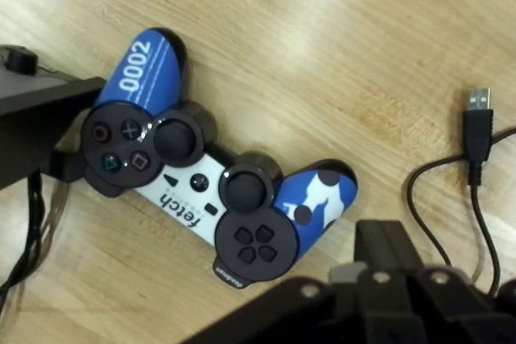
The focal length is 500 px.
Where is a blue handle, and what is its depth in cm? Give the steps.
Pixel: (144, 70)
Endpoints: (120, 62), (178, 100)
Size in the image = √((178 - 120)² + (100 - 62)²) = 69 px
Physical size ≈ 3.7 cm
Distance = focal length × physical size / size in the image = 500 × 3.7 / 69 = 26.8 cm
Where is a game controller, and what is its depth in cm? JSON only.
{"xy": [188, 194], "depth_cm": 27.5}
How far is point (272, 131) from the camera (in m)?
0.309
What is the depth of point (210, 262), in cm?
33.0
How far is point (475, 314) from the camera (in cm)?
10.5
